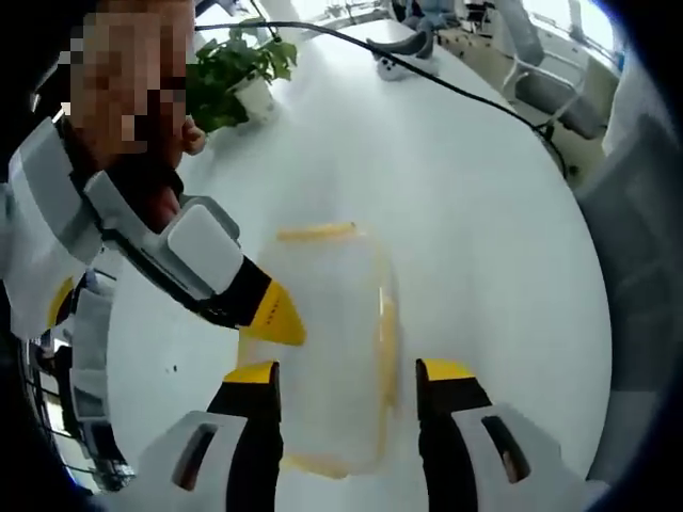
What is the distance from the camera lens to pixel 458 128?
0.26 metres

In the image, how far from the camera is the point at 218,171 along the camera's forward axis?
42.7 centimetres

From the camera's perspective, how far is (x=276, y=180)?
1.077 ft

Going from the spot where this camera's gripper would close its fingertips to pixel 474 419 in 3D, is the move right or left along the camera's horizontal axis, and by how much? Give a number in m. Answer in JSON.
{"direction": "right", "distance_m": 0.043}

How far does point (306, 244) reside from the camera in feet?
0.85

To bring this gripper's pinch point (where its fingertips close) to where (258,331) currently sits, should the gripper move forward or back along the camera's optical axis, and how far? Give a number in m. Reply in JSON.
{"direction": "back", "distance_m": 0.037}

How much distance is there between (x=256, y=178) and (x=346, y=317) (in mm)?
283

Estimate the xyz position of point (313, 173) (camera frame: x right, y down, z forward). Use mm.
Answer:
(-49, -120, 307)

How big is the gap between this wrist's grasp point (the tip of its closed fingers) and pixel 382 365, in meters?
0.08

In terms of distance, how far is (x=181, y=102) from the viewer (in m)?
0.08

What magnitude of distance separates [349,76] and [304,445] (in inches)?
27.53

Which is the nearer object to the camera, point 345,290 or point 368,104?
point 345,290

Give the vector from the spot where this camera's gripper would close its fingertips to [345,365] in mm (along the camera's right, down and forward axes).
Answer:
(1, 49, 67)

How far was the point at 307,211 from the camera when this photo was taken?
0.28 m

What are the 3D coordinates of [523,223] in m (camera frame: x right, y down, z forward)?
(0.187, -0.036, 0.186)

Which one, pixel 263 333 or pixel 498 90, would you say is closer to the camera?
pixel 263 333

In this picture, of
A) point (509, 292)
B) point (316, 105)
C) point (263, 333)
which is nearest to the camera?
point (263, 333)

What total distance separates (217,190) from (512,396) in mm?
547

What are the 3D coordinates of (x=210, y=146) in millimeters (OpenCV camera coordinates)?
(-410, -332, 532)

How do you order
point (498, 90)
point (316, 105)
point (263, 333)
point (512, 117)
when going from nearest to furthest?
1. point (263, 333)
2. point (512, 117)
3. point (498, 90)
4. point (316, 105)

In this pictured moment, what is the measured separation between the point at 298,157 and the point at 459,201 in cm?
25.3

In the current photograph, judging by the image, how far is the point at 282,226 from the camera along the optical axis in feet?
0.93

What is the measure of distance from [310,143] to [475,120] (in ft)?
0.90

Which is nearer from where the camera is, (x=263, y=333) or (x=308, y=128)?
(x=263, y=333)

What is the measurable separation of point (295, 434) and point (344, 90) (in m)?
0.60

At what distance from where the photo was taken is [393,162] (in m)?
0.27

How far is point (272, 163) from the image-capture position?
35.3cm
